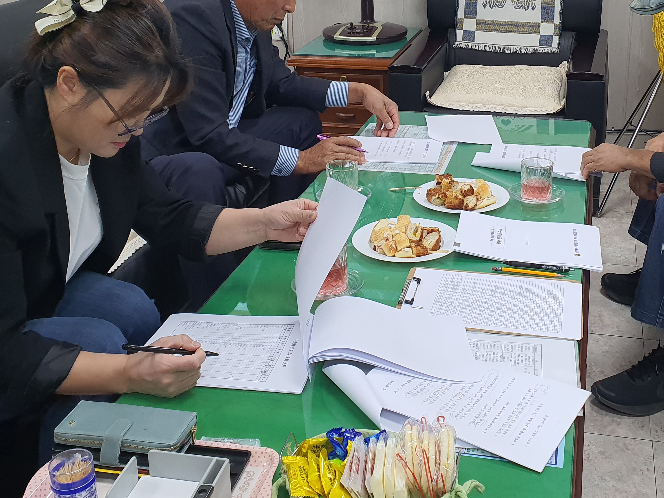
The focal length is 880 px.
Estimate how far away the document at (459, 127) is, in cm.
257.9
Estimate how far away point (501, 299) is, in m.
1.564
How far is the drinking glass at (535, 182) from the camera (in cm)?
205.6
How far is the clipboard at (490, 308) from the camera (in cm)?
157.3
